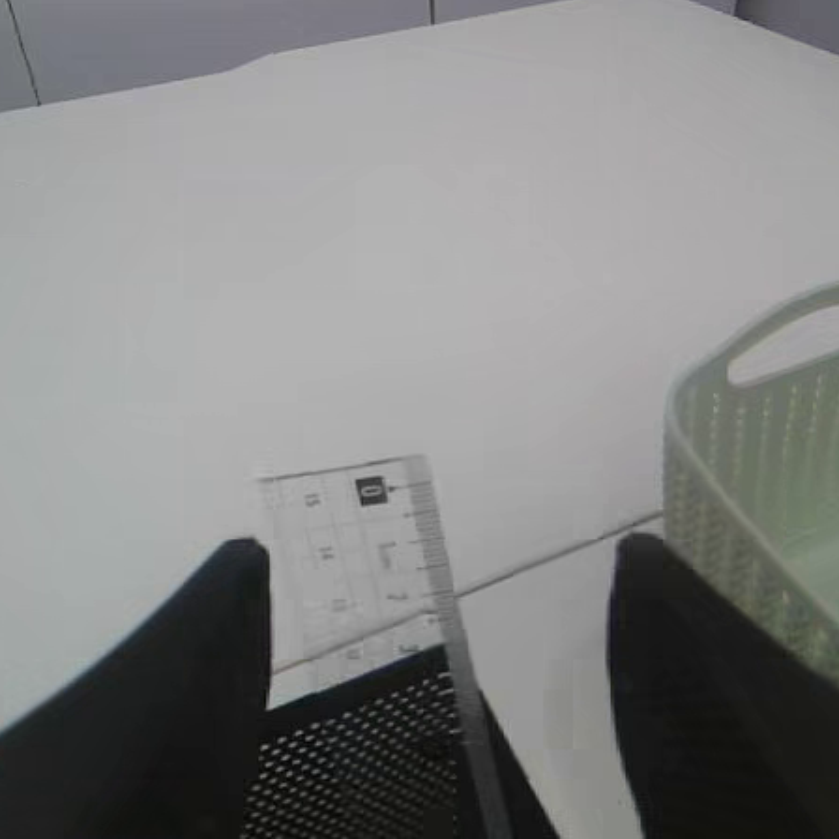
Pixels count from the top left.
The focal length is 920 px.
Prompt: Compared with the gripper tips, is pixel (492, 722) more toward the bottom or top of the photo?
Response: Bottom.

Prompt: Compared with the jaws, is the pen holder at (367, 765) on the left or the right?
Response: Left.

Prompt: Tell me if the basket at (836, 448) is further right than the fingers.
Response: Yes.

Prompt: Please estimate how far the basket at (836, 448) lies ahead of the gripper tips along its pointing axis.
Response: Approximately 18.2 centimetres.

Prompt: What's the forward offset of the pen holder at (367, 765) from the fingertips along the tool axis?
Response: Approximately 3.8 centimetres.

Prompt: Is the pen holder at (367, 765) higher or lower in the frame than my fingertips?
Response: Lower.

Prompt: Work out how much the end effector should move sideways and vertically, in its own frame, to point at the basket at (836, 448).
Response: Right by 13.5 centimetres, down by 6.8 centimetres.

